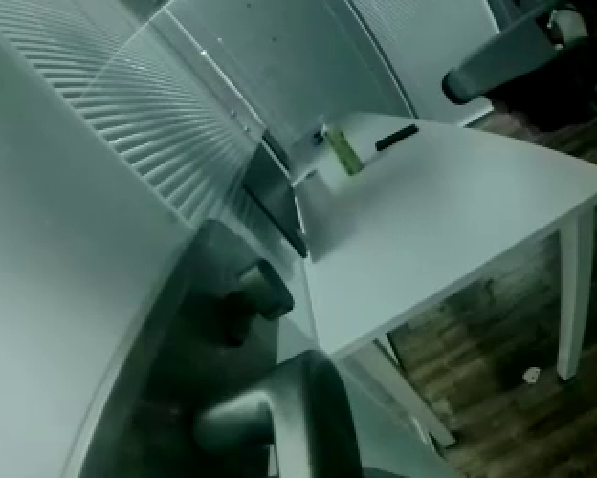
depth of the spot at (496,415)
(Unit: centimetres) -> The spot at (496,415) sits about 66.0 centimeters away.
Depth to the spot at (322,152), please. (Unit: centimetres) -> It's 158.4 centimeters away.
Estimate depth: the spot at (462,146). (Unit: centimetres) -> It's about 69.3 centimeters away.
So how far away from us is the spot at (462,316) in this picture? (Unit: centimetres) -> 105.2 centimeters.
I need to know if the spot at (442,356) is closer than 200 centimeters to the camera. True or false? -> true
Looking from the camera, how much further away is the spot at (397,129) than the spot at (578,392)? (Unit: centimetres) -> 58.1 centimeters, approximately.
